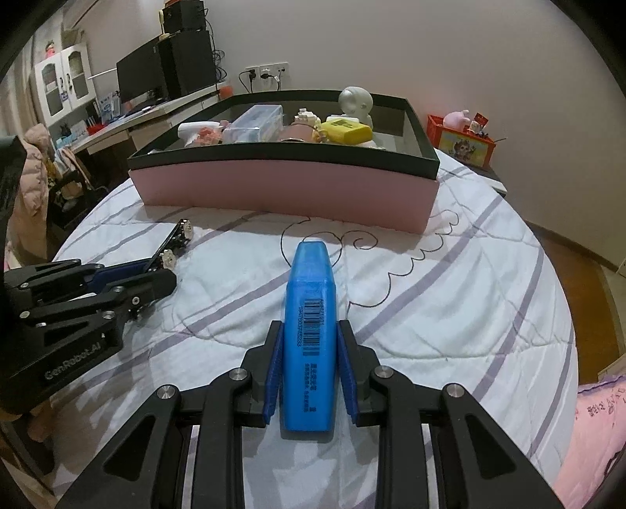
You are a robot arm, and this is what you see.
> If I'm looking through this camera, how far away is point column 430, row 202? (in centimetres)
13.9
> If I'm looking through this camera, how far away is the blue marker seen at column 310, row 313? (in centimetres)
11.0
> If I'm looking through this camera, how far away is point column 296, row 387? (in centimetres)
9.2
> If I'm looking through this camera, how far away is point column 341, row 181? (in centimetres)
14.7
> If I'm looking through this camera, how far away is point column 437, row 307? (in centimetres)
12.0
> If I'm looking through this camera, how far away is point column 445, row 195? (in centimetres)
18.8
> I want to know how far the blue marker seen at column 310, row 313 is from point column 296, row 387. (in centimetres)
3.5
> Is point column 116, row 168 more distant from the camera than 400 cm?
No
